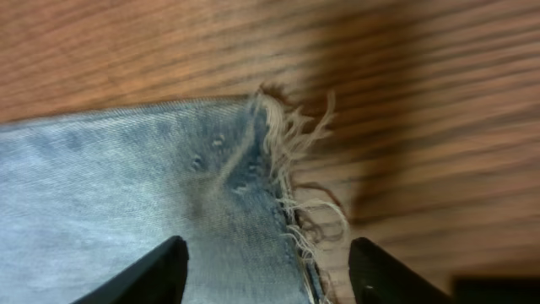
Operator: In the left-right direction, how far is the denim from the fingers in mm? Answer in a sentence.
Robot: Measured left/right from the fingertips, the denim sits 61 millimeters left.
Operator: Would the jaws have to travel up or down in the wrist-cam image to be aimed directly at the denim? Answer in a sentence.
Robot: From the wrist cam's viewpoint, getting the tool on the denim means going up.
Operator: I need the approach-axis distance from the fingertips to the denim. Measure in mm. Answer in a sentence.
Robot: The forward offset of the denim from the gripper's fingertips along the approach axis is 28 millimeters.
